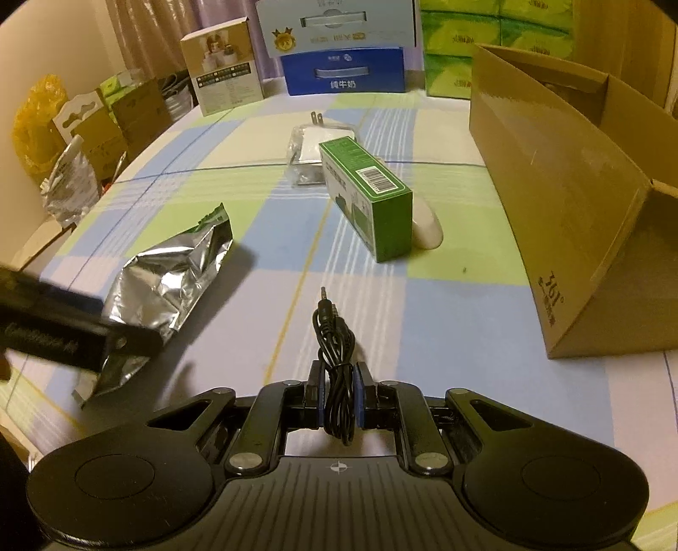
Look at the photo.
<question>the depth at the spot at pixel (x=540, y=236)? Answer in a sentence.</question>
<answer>Seen from the camera, the spot at pixel (x=540, y=236) lies at a depth of 174 mm.</answer>
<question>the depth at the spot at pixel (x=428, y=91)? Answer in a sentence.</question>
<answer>Seen from the camera, the spot at pixel (x=428, y=91) lies at a depth of 425 mm.</answer>
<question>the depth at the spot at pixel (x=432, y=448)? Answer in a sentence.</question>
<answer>Seen from the camera, the spot at pixel (x=432, y=448) lies at a depth of 62 mm.</answer>
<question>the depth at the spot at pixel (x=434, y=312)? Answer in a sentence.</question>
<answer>Seen from the camera, the spot at pixel (x=434, y=312) lies at a depth of 203 mm.</answer>
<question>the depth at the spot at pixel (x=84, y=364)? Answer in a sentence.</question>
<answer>Seen from the camera, the spot at pixel (x=84, y=364) lies at a depth of 121 mm.</answer>
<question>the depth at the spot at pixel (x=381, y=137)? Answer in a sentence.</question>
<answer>Seen from the camera, the spot at pixel (x=381, y=137) lies at a depth of 356 mm.</answer>
